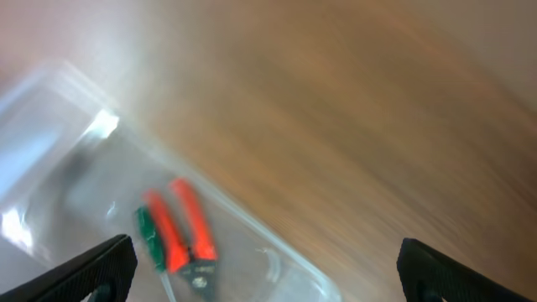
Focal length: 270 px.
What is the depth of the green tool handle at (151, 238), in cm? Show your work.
Real span: about 7.3 cm
Endpoints: (139, 208), (164, 270)
Span in the image = sqrt((164 - 139)^2 + (270 - 208)^2) = 67 px
Distance = focal length * real span / span in the image = 270 * 7.3 / 67 = 29.4 cm
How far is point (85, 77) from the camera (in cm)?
30.0
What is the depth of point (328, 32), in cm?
35.7
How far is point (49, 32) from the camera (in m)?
0.299
